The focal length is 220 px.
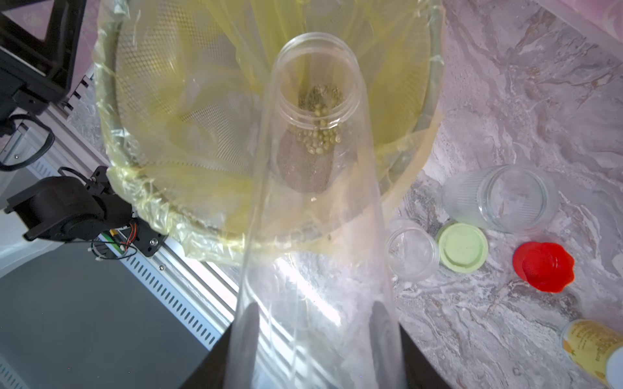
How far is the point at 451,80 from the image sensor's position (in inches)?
15.21

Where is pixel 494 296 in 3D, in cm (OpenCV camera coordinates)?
(31.3, 16.9, 37.5)

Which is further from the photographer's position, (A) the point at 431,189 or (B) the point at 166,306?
(B) the point at 166,306

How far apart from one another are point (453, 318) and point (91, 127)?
79.8cm

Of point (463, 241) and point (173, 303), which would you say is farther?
point (173, 303)

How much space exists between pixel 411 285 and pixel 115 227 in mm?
553

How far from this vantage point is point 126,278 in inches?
17.71

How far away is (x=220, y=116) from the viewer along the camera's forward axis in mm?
266

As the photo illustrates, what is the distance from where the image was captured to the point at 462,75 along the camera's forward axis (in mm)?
384

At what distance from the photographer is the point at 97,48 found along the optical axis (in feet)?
0.497

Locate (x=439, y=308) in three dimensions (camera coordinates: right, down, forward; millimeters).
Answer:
(224, 194, 384)

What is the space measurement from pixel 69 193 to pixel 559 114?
0.798 metres

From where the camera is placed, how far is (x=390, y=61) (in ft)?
0.618

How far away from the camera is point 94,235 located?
36.8 centimetres

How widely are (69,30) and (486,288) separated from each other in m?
0.612

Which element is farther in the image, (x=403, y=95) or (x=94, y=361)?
(x=94, y=361)

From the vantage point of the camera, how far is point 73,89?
1.584ft
